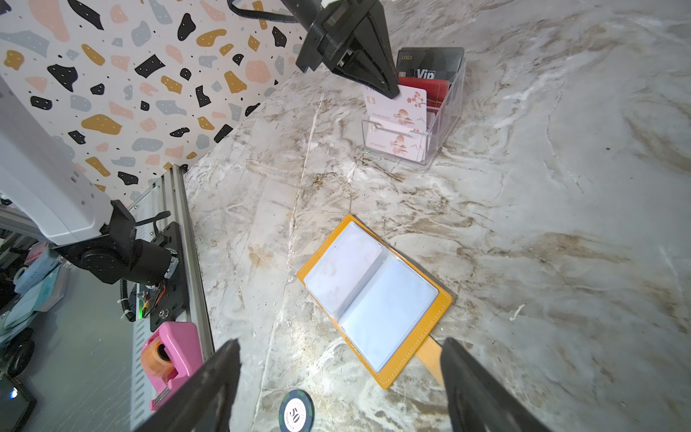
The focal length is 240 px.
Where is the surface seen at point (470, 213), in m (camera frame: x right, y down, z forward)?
(0.143, 0.000, 0.265)

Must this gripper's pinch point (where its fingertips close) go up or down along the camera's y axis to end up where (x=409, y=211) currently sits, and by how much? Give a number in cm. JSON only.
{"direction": "up", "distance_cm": 5.2}

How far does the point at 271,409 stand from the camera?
0.853 ft

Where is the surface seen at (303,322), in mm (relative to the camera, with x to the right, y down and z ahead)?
(-45, 123, 290)

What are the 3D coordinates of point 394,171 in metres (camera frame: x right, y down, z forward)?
(0.074, -0.053, 0.333)

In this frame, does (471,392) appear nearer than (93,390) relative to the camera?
Yes

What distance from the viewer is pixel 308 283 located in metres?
0.300

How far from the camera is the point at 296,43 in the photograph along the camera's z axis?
2.036ft

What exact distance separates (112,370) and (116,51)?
54.7 centimetres

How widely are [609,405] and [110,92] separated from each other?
2.724ft

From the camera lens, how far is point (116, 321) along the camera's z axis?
436 millimetres

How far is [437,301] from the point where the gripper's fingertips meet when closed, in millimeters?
170

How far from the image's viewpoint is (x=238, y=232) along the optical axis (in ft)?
1.351

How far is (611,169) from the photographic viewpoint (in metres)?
0.230

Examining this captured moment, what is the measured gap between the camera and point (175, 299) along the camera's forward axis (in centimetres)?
38.6

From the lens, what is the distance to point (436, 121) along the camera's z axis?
11.60 inches

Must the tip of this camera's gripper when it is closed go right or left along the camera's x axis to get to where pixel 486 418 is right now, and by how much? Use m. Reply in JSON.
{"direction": "right", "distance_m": 0.041}

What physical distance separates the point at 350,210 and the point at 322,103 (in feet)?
0.828

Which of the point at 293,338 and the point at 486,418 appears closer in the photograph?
the point at 486,418

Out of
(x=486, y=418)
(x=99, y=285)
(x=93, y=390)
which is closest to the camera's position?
(x=486, y=418)

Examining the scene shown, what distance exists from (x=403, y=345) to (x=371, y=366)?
0.038 m

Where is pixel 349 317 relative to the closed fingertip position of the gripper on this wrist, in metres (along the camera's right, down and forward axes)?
(0.011, 0.054, 0.165)

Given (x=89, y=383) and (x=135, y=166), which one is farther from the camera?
(x=135, y=166)

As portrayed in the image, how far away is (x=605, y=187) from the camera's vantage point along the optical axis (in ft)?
0.740

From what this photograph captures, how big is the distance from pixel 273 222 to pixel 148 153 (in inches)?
17.64

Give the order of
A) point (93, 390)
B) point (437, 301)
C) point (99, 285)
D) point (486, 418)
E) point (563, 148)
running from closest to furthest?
point (486, 418) < point (437, 301) < point (563, 148) < point (93, 390) < point (99, 285)

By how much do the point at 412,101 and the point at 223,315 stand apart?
362 mm
